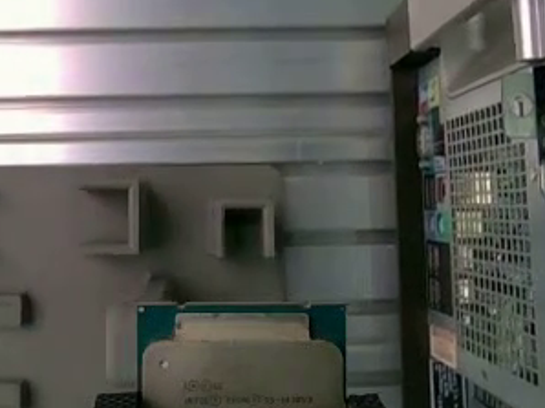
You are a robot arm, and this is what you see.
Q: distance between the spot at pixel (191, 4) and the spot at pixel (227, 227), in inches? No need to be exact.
Just about 5 inches.
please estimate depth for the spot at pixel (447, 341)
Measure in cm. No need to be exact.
Roughly 39 centimeters from the viewpoint.
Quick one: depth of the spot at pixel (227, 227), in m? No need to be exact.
I'd say 0.40 meters.
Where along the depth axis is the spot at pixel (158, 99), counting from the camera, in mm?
Depth: 416 millimeters.
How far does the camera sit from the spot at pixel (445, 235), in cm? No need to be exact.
Estimated at 38 centimeters.
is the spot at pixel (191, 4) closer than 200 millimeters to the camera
no
